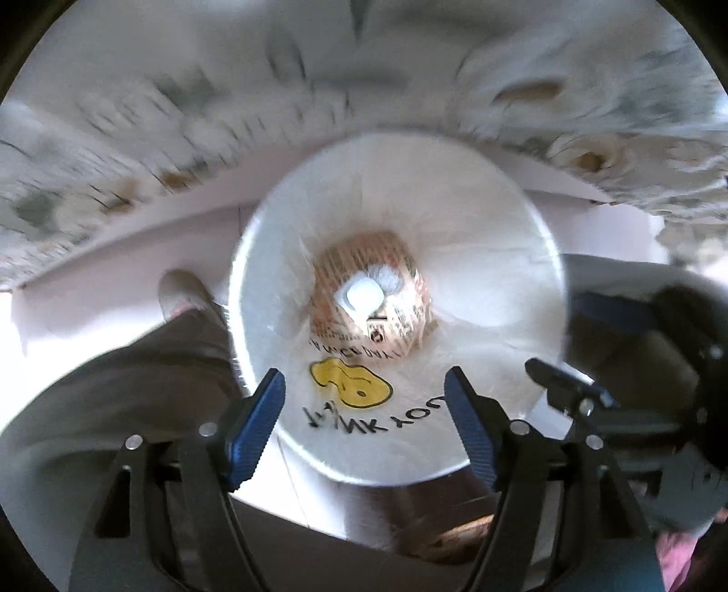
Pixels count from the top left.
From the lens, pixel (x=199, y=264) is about 40.8 cm away.
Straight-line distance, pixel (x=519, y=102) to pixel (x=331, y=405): 25.8 cm.
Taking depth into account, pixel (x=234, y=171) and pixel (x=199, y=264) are 32.0 cm apart.
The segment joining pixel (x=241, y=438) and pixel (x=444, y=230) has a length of 28.9 cm.
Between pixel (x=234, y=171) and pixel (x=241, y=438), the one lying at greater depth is pixel (x=234, y=171).
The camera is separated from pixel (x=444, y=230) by 30.1 cm.
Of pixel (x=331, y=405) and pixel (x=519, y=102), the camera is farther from pixel (x=331, y=405).
